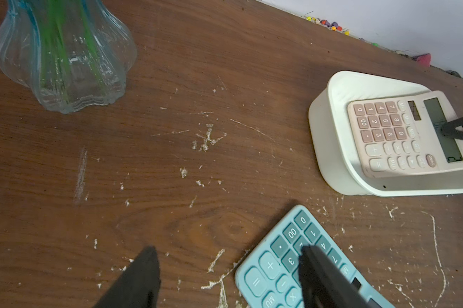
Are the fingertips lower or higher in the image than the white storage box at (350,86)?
Lower.

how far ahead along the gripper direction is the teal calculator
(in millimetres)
Approx. 89mm.

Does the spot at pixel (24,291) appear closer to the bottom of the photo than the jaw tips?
Yes.

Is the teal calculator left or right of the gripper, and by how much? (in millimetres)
Right 42mm.

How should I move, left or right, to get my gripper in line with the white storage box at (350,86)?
Right.

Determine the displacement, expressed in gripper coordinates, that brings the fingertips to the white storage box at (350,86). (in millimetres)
Right 187mm, down 27mm, forward 284mm.

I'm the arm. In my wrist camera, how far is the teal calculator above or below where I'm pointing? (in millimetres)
Down 154mm.

